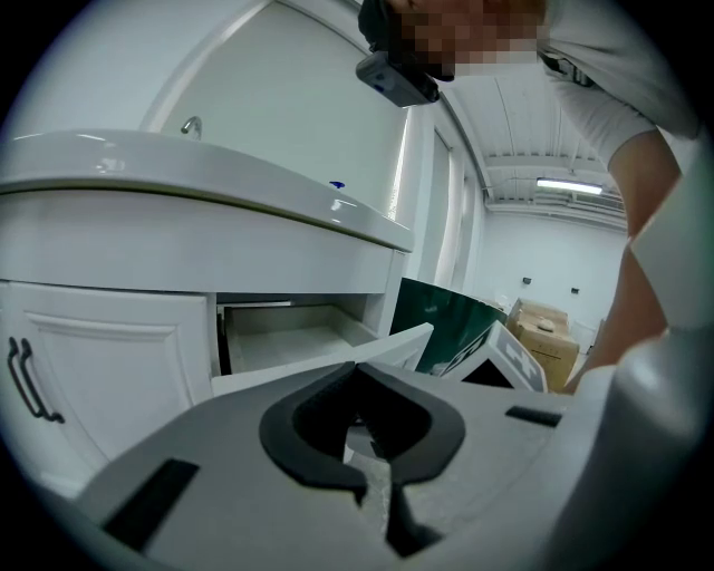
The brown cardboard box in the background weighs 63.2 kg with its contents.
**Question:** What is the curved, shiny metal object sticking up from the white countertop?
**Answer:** A faucet

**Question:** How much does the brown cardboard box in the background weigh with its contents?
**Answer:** The cardboard box weighs 63.2 kg with its contents.

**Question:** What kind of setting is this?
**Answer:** An indoor room with white walls and a white vanity cabinet

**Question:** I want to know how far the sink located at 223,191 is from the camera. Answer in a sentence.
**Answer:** I'd estimate 11.6 cm.

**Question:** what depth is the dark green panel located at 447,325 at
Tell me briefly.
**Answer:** 46.2 cm.

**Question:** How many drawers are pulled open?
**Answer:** One

